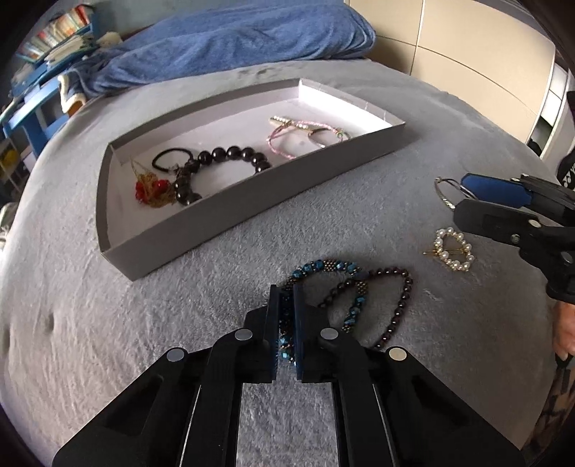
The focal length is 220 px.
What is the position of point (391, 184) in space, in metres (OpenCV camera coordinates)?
(0.095, -0.049, 0.183)

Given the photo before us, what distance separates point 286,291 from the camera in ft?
0.401

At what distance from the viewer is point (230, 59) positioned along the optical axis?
0.615 m

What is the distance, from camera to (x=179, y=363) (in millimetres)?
61

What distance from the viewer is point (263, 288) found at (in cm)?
12.4

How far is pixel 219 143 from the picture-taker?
218 mm

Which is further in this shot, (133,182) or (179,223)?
(133,182)

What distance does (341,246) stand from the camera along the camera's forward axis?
0.466 ft

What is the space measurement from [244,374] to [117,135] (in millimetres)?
422

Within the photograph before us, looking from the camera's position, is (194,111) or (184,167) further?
(194,111)

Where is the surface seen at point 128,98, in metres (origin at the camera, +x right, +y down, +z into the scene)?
(-0.495, -0.432, 0.449)

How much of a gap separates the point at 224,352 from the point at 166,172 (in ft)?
0.627

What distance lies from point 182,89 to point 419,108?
545mm

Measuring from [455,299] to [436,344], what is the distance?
3.7 centimetres

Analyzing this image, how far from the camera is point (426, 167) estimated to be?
0.206 metres

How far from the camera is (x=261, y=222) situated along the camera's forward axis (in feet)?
0.502

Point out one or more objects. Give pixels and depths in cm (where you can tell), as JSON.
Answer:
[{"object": "dark red beaded bracelet", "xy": [403, 298]}, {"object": "blue beaded bracelet", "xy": [323, 268]}, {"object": "grey bed cover", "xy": [180, 323], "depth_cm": 10.9}]

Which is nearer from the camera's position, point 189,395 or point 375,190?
point 189,395
